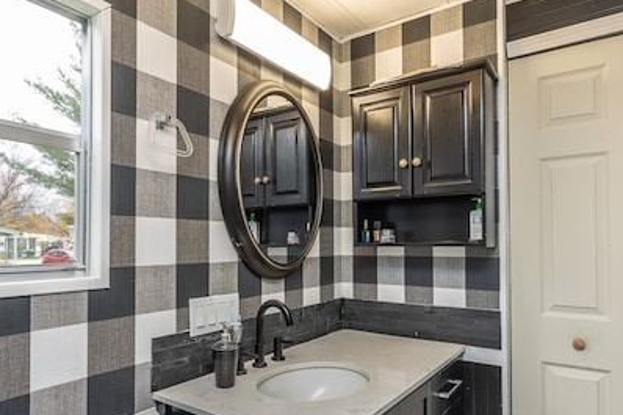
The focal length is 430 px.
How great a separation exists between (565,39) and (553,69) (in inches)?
4.7

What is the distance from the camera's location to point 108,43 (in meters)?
1.29

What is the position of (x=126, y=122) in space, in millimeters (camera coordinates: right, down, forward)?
(-565, -252, 1313)

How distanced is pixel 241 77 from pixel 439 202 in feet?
3.53

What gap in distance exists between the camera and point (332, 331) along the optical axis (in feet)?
7.25

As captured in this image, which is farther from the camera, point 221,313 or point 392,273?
point 392,273

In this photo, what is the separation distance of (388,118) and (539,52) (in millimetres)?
685

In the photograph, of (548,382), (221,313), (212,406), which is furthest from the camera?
(548,382)

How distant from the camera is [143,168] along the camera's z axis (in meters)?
1.35

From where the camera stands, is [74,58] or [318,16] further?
[318,16]

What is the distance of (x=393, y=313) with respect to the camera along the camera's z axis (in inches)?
84.6

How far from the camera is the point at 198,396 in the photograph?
50.5 inches

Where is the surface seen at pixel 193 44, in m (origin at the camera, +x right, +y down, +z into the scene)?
(-0.42, -0.57, 1.56)

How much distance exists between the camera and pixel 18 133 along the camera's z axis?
3.66 feet

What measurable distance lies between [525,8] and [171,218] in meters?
1.77

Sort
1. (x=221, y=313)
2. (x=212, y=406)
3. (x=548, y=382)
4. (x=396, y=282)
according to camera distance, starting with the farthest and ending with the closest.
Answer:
(x=396, y=282) > (x=548, y=382) > (x=221, y=313) > (x=212, y=406)

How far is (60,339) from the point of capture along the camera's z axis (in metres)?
1.10

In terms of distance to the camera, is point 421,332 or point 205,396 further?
point 421,332

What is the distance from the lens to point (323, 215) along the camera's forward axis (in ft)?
7.31

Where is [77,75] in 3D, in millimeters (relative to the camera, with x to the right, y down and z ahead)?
(-687, -380, 1274)

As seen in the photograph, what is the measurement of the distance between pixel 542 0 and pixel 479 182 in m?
0.86

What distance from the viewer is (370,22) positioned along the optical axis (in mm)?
2279

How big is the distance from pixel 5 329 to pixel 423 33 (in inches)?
82.2
